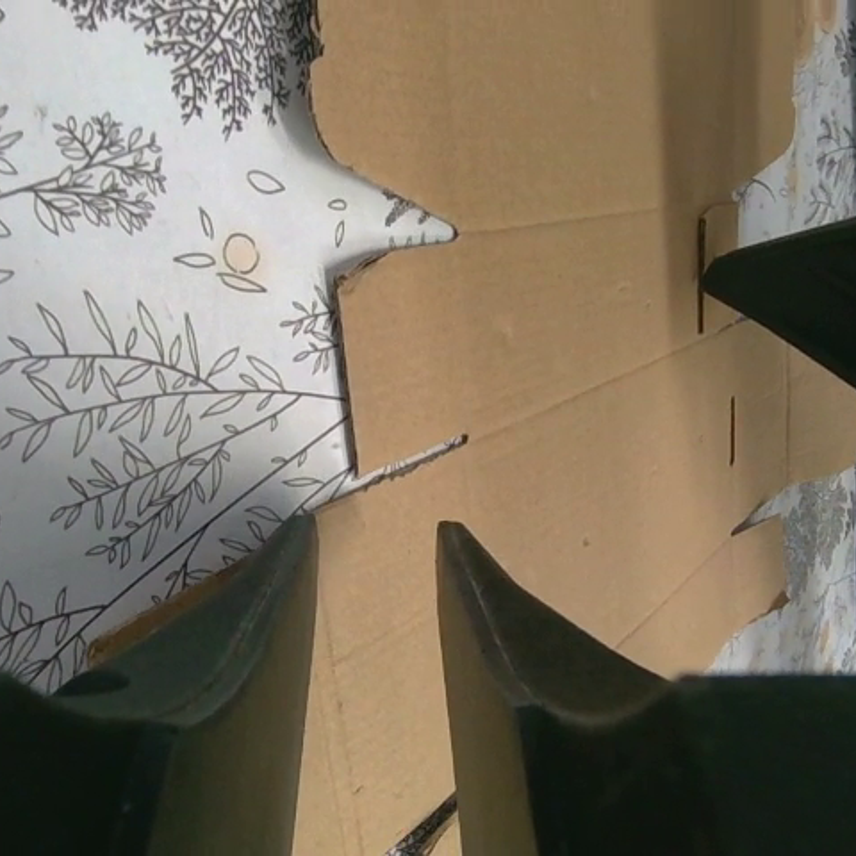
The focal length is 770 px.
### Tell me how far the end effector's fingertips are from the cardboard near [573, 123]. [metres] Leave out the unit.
0.13

